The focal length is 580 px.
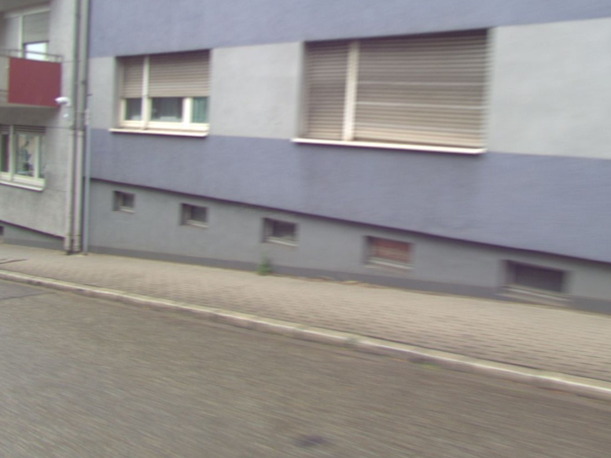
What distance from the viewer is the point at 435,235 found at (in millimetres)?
7029

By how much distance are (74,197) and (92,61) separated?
9.18ft

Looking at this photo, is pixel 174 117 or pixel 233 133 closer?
pixel 233 133

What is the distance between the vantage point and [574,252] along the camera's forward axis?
598 cm

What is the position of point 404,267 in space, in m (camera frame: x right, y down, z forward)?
(1.32, 0.49, 7.61)

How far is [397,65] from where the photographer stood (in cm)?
747

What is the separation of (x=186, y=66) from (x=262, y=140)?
2.51 m

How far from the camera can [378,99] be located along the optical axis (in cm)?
766

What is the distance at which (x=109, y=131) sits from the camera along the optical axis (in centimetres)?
1160

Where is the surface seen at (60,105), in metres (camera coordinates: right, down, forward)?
(-4.77, -2.37, 11.45)

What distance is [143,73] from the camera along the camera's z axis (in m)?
11.1

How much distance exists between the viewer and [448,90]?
23.0ft

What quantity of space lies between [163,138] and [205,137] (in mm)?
1206

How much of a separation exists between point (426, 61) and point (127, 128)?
6727mm

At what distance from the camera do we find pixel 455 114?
692 cm

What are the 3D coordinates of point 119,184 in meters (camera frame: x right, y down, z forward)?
(-3.61, -0.87, 11.47)

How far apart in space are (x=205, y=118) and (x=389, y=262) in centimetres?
474

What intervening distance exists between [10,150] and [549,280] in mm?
13346

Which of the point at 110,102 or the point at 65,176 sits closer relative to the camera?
the point at 110,102

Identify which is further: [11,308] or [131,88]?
[11,308]

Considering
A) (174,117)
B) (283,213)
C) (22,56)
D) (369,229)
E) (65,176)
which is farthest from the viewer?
(22,56)

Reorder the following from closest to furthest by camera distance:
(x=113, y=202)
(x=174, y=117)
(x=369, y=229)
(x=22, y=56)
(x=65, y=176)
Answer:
(x=369, y=229) < (x=174, y=117) < (x=113, y=202) < (x=65, y=176) < (x=22, y=56)

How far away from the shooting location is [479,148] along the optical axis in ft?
22.3
